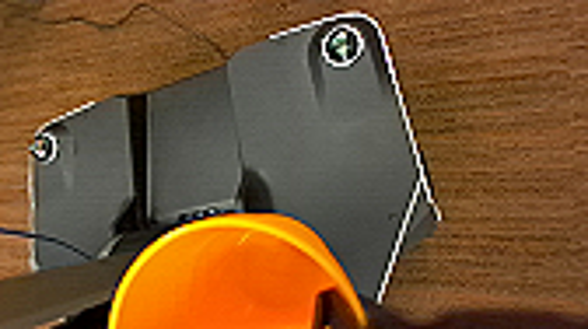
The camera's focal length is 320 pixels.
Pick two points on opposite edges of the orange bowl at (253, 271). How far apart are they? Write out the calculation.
Physical size ≈ 7.6 cm
Endpoints: (127, 271), (341, 271)
Size in the image = 341 - 127 = 214 px
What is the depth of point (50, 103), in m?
0.877
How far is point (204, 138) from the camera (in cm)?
51.9
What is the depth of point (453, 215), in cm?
55.1
